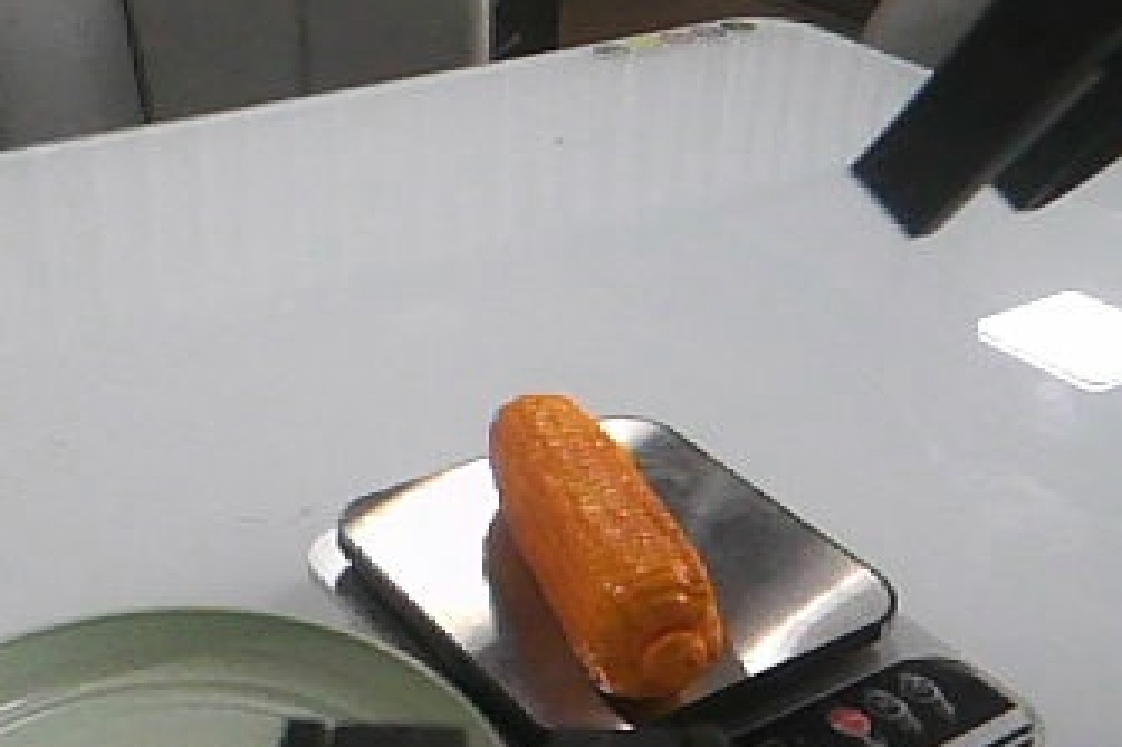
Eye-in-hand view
<question>narrower than 10 centimeters, the corn at (617, 564)? (yes/no)</question>
<answer>yes</answer>
<question>What's the distance from my viewpoint to the scale at (855, 728)? No need to be exact.</question>
<answer>approx. 47 centimeters</answer>
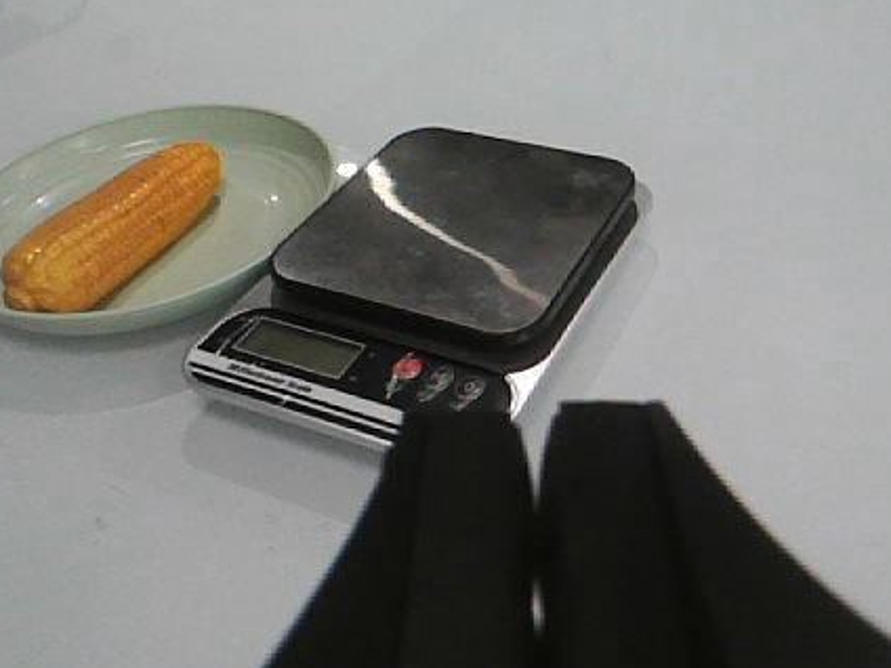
<question>What's the distance from my viewpoint to the plate at (276, 158)? No need to be exact.</question>
<answer>approx. 59 centimeters</answer>
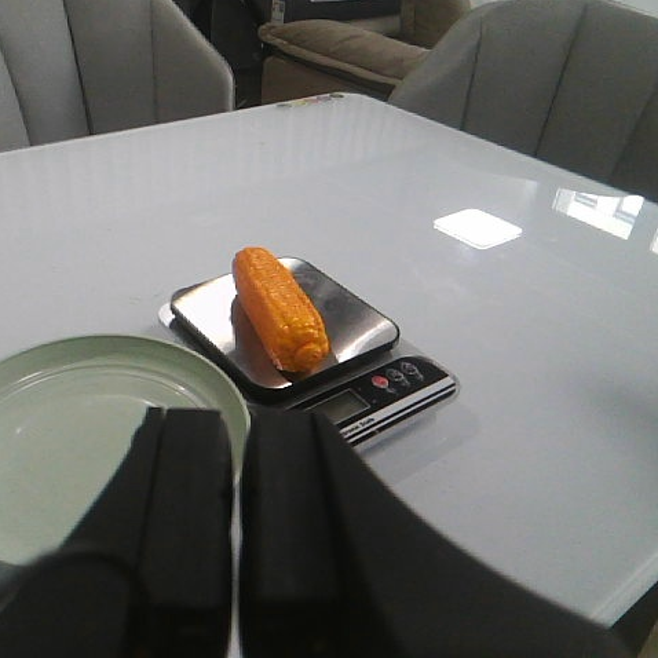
<question>What's the distance from my viewpoint to the scale at (369, 388)? No need to be exact.</question>
<answer>approx. 47 centimeters</answer>
